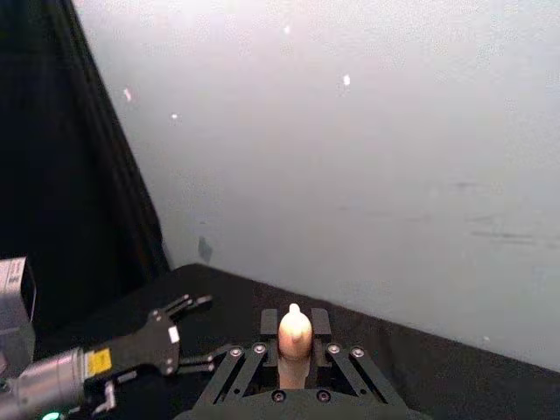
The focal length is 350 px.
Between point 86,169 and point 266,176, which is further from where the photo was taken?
point 86,169

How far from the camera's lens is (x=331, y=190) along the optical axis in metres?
0.520

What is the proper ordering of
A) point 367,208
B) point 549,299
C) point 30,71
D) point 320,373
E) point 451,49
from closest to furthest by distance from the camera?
1. point 320,373
2. point 451,49
3. point 549,299
4. point 367,208
5. point 30,71

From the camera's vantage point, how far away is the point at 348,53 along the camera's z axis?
42.2cm

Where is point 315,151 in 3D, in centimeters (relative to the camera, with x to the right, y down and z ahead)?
(5.6, -8.7, 51.4)

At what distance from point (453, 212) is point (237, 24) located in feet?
1.349

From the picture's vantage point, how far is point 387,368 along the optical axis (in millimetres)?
435

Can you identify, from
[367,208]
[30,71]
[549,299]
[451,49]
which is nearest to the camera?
[451,49]

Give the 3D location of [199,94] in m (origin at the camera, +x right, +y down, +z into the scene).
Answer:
(-0.149, -0.220, 0.649)

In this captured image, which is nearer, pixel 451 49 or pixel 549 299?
pixel 451 49

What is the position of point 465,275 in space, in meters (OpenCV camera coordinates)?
(0.233, 0.081, 0.424)

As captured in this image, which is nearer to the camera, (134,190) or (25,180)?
(25,180)

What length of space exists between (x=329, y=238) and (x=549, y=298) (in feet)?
0.943

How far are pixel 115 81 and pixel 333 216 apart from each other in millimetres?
667

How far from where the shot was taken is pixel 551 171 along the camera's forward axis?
328 mm

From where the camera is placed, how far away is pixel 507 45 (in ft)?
1.037

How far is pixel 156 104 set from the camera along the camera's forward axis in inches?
30.04

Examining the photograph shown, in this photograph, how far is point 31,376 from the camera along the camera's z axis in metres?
0.324

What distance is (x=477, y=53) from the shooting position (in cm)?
33.3

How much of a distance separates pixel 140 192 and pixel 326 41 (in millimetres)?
698

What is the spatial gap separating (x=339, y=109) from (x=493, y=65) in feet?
0.594

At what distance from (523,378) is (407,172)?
26.4 cm

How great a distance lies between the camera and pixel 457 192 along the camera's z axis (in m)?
0.395
